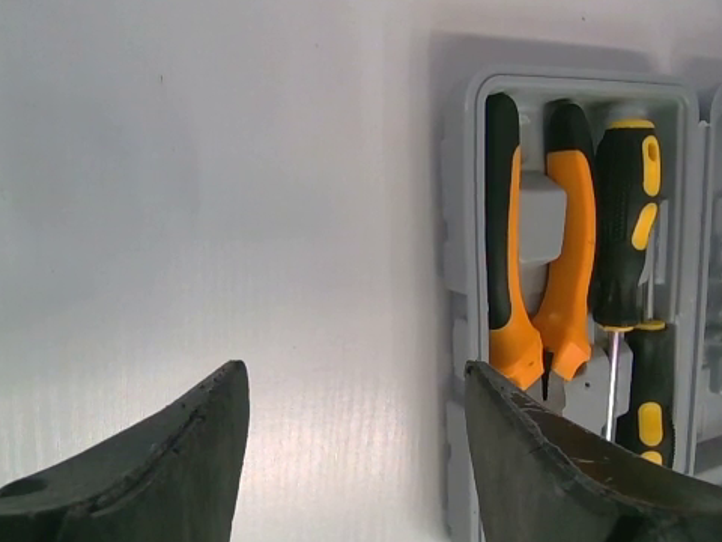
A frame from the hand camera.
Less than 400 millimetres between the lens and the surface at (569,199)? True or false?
True
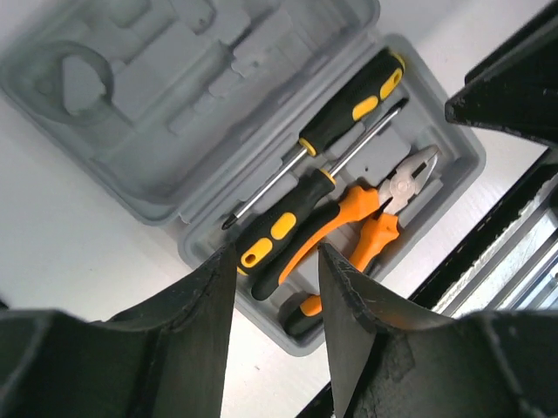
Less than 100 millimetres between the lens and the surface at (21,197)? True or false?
False
